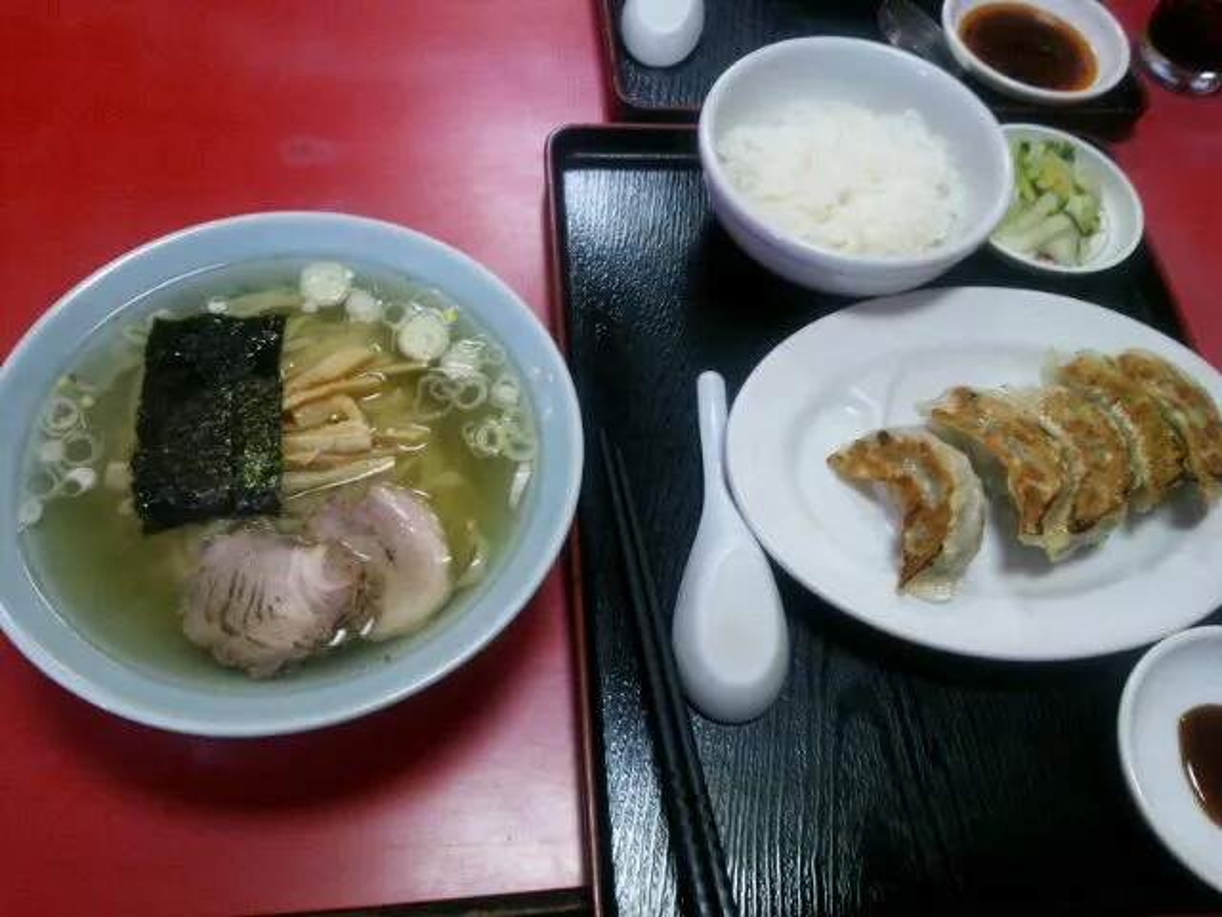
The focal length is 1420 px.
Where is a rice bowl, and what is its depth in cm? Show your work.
Pixel: (886, 115)
Edges: (703, 115), (1005, 207)
Size in the image = sqrt((1005 - 703)**2 + (207 - 115)**2) = 316 px
Actual size ~ 14.1 cm
Distance from the camera = focal length * actual size / size in the image = 1420 * 14.1 / 316 = 63.4 cm
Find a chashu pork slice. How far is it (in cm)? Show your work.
Pixel: (270, 598)
Edges: (180, 610), (363, 585)
Size in the image = sqrt((363 - 180)**2 + (610 - 585)**2) = 185 px
Actual size ~ 6.4 cm
Distance from the camera = focal length * actual size / size in the image = 1420 * 6.4 / 185 = 49.1 cm
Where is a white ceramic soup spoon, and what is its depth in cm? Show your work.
Pixel: (728, 595)
Edges: (709, 373), (736, 721)
Size in the image = sqrt((736 - 709)**2 + (721 - 373)**2) = 349 px
Actual size ~ 12.8 cm
Distance from the camera = focal length * actual size / size in the image = 1420 * 12.8 / 349 = 52.1 cm
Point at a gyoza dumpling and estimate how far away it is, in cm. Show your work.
Pixel: (923, 503)
Edges: (884, 430), (959, 577)
Size in the image = sqrt((959 - 884)**2 + (577 - 430)**2) = 165 px
Actual size ~ 6.3 cm
Distance from the camera = focal length * actual size / size in the image = 1420 * 6.3 / 165 = 54.2 cm
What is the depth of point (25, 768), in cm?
50.4
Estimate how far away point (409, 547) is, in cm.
51.2
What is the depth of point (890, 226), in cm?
62.3
